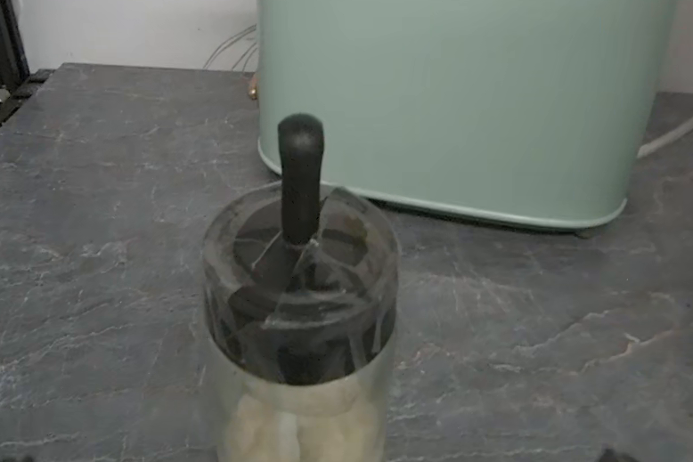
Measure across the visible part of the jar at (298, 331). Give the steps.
Actual size ≈ 5.7 cm
Edge pixels: (204, 331), (394, 331)
Apparent size = 394 − 204 = 190 px
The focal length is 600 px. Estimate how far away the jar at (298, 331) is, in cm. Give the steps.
Distance = focal length × actual size / apparent size = 600 × 5.7 / 190 = 18.0 cm
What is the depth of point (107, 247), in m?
0.345
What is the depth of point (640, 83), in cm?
29.8
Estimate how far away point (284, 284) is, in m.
0.168
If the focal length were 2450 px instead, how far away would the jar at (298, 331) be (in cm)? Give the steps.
Distance = focal length × actual size / apparent size = 2450 × 5.7 / 190 = 73.5 cm
